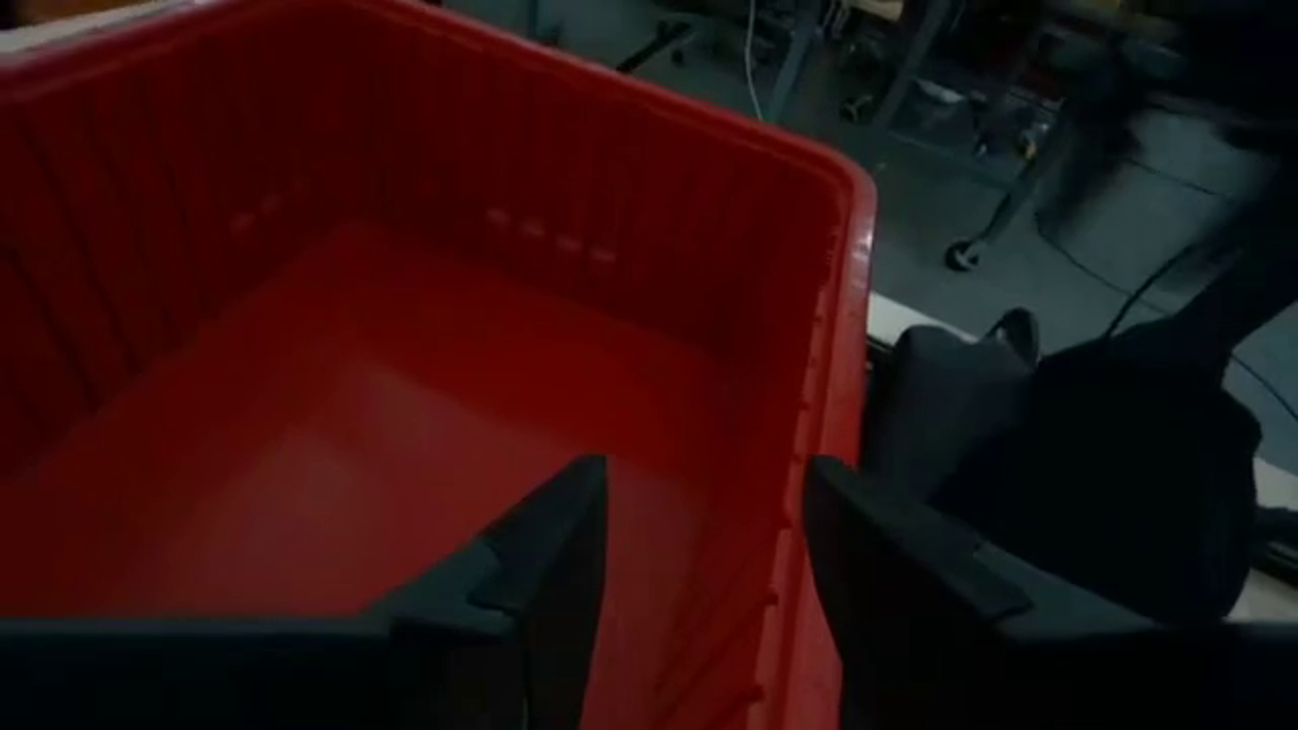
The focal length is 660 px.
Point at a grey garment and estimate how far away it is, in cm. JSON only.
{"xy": [954, 382], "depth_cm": 42.8}
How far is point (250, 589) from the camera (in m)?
0.36
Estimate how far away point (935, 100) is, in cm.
277.4
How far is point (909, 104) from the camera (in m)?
2.82
